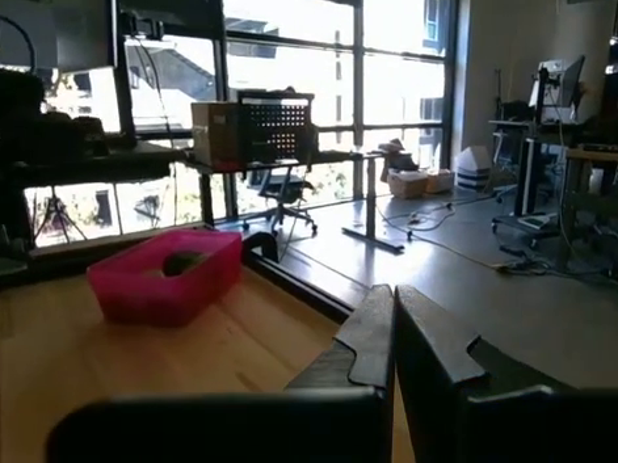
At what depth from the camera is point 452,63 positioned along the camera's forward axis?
215.82 inches

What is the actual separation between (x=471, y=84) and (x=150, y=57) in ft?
12.665

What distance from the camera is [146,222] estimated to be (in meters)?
3.520

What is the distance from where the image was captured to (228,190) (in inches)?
155.17

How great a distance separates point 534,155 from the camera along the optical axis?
12.476 feet

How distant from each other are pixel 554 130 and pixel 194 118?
2814 millimetres

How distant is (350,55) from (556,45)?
2509 millimetres

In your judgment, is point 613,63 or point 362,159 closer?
point 362,159

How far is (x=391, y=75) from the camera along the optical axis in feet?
16.562

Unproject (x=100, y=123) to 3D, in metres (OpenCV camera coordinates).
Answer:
(-0.288, -0.150, 0.631)

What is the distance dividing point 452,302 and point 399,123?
3.299 metres

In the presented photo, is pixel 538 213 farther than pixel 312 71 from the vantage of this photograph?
No

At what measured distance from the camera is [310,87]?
14.776 feet

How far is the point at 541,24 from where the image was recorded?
16.361 ft

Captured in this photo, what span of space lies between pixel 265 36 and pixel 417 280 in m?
2.802

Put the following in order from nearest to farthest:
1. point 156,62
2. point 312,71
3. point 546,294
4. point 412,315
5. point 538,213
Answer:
point 412,315 < point 546,294 < point 156,62 < point 538,213 < point 312,71

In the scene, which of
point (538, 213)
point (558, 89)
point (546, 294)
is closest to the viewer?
point (546, 294)

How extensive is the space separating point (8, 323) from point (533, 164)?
13.717ft

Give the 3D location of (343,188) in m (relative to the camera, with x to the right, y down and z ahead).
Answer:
(0.394, -0.483, 4.758)

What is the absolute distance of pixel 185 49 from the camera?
364.8cm

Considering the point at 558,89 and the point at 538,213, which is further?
the point at 538,213

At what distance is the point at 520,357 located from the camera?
74.37 inches

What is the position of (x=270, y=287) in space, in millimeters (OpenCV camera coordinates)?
(-52, 81, 626)
